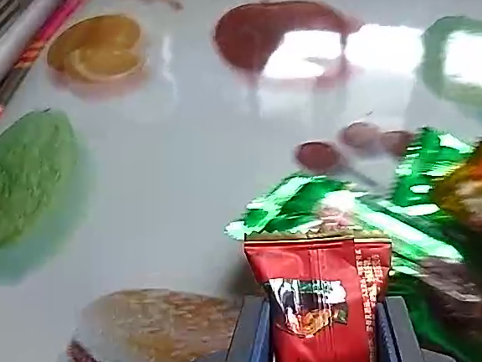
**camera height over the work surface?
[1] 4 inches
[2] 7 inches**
[2]

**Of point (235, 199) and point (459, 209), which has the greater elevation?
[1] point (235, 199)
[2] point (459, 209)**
[2]

